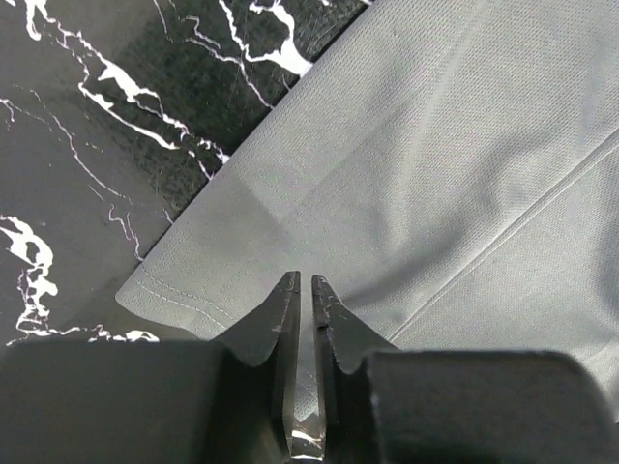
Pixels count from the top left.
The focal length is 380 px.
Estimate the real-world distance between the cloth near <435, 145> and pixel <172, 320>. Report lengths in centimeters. 16.1 centimeters
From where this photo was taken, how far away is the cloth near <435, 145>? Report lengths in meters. 0.177 meters
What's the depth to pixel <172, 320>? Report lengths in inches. 7.9 inches
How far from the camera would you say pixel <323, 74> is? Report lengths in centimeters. 16.0 centimeters
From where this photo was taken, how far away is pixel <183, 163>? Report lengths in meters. 0.169 meters
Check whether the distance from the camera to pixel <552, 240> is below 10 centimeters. no
